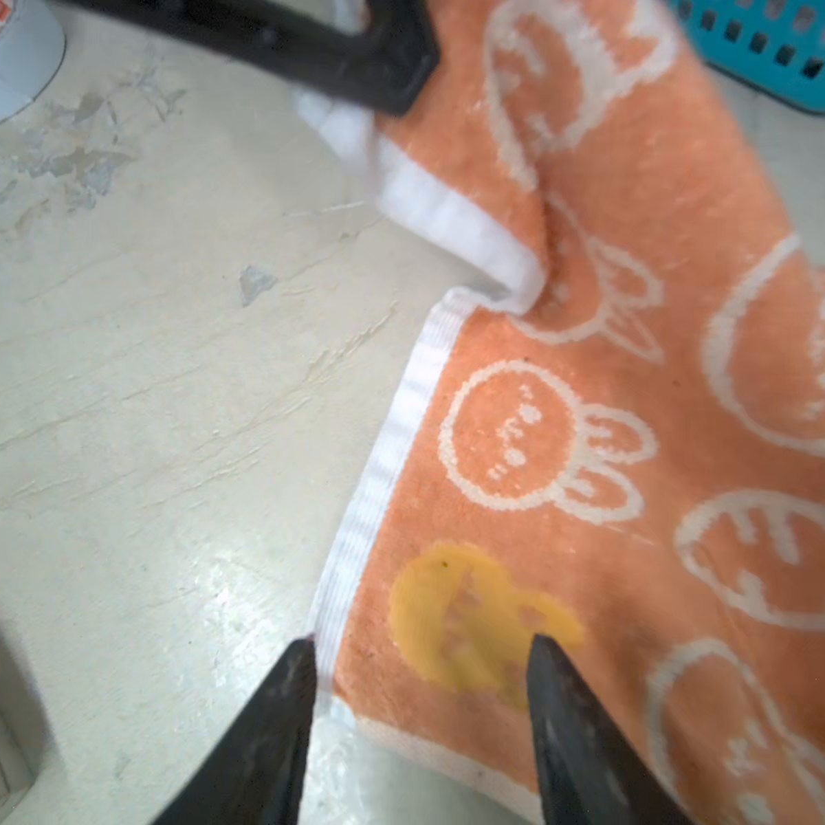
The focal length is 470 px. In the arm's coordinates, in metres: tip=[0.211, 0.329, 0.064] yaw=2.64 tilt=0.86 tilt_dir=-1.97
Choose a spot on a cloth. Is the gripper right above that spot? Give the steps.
Cloth: pixel (734, 465)
Going straight down, the gripper lands at: (437, 651)
Offset right in the image ≈ 0.089 m
Offset up in the image ≈ 0.045 m
Image right, in the arm's axes = (cos(yaw), sin(yaw)) = (cos(2.64), sin(2.64)) = (-0.877, 0.481)
Image up, in the arm's axes = (-sin(yaw), cos(yaw)) = (-0.481, -0.877)
Move = offset right × image right + offset up × image up = 0.089 × (-0.877, 0.481) + 0.045 × (-0.481, -0.877) = (-0.100, 0.003) m
New position = tip + move = (0.211, 0.329) + (-0.100, 0.003) = (0.111, 0.332) m
Distance to move = √((-0.100)² + 0.003²) = 0.100 m
Lined up (within 0.02 m)? 0.100 ≥ 0.02, so no
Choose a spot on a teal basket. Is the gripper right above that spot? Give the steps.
Teal basket: pixel (817, 53)
Going straight down, the gripper lands at: (437, 651)
Offset right in the image ≈ 0.143 m
Offset up in the image ≈ 0.181 m
Image right, in the arm's axes = (cos(yaw), sin(yaw)) = (cos(2.64), sin(2.64)) = (-0.877, 0.481)
Image up, in the arm's axes = (-sin(yaw), cos(yaw)) = (-0.481, -0.877)
Move = offset right × image right + offset up × image up = 0.143 × (-0.877, 0.481) + 0.181 × (-0.481, -0.877) = (-0.212, -0.090) m
New position = tip + move = (0.211, 0.329) + (-0.212, -0.090) = (-0.001, 0.239) m
Distance to move = √((-0.212)² + (-0.090)²) = 0.230 m
Lined up (within 0.02 m)? 0.230 ≥ 0.02, so no
